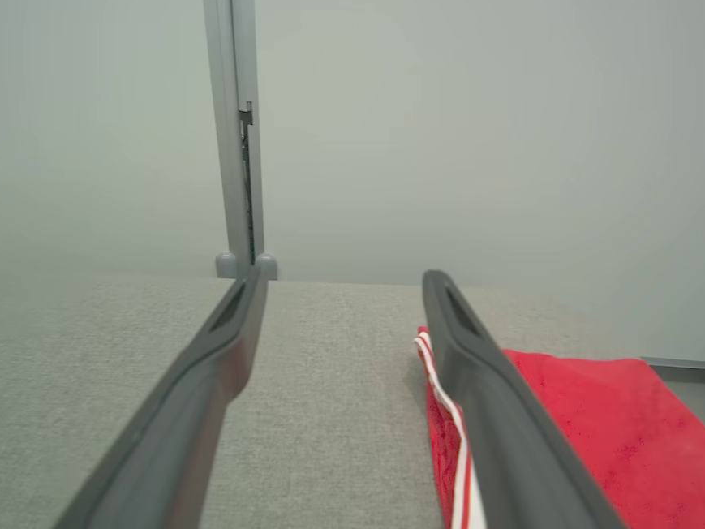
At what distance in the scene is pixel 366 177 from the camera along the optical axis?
25.07 inches

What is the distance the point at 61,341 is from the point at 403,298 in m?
0.308

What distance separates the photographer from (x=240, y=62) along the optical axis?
55.8 cm

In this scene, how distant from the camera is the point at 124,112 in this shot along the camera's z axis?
0.587 meters

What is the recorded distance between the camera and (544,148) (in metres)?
0.610

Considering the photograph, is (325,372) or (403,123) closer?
(325,372)

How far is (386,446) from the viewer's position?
251 mm

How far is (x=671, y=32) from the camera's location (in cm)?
52.8

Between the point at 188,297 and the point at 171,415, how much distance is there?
1.150ft

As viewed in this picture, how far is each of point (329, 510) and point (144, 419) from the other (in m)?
0.185

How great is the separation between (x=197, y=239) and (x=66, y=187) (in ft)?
0.741

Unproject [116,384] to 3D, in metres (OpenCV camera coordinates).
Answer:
(-0.168, 0.085, 0.279)

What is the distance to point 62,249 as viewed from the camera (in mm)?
698

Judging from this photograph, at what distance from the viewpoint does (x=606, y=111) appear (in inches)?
22.88

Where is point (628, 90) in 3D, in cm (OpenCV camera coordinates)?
(40.4, -25.5, 56.6)

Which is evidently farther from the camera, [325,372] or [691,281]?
[691,281]

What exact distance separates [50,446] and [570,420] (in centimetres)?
32.3

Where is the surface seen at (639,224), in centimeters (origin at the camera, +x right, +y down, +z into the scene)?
(49.1, -6.9, 66.9)

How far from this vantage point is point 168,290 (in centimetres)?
40.7

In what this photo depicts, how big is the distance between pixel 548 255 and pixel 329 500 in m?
0.618

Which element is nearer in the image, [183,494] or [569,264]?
[183,494]

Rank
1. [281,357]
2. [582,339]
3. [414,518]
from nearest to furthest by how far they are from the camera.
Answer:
[414,518]
[281,357]
[582,339]

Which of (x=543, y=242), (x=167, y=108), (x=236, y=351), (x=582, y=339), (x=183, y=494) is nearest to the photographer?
(x=183, y=494)
